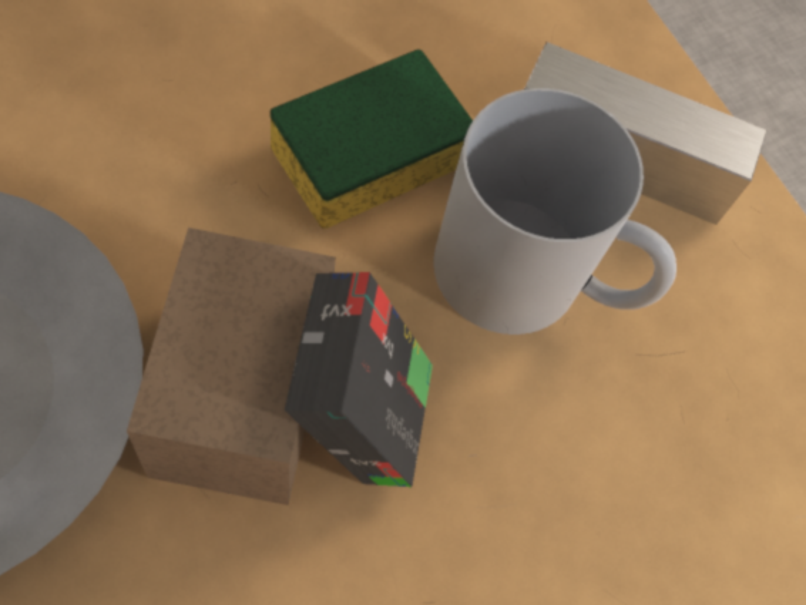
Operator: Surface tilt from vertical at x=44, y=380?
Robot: 90°
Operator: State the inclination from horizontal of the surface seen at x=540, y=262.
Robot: 90°
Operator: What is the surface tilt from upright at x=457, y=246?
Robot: 1°
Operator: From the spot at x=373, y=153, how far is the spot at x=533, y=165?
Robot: 3.3 inches
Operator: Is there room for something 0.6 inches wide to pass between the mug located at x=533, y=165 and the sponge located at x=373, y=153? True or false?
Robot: true
